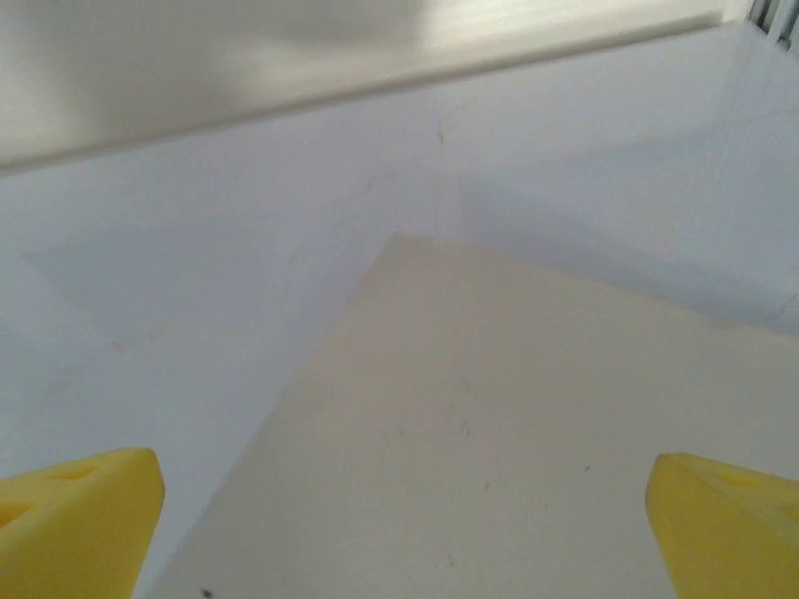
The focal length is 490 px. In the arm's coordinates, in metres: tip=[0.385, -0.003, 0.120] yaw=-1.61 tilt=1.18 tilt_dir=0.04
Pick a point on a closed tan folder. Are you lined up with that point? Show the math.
Closed tan folder: pixel (499, 424)
Going straight down, the gripper lands at: (458, 585)
Error right in the picture ≈ 0.022 m
Error up in the picture ≈ 0.060 m
Picture right, in the arm's axes = (cos(yaw), sin(yaw)) = (cos(-1.61), sin(-1.61)) = (-0.039, -0.999)
Picture up, in the arm's axes = (-sin(yaw), cos(yaw)) = (0.999, -0.039)
Move = error right × picture right + error up × picture up = 0.022 × (-0.039, -0.999) + 0.060 × (0.999, -0.039) = (0.059, -0.024) m
Goal = tip + move = (0.385, -0.003) + (0.059, -0.024) = (0.444, -0.027) m
Length of the move = √(0.059² + (-0.024)²) = 0.064 m
Lined up (within 0.02 m)? 0.064 ≥ 0.02, so no
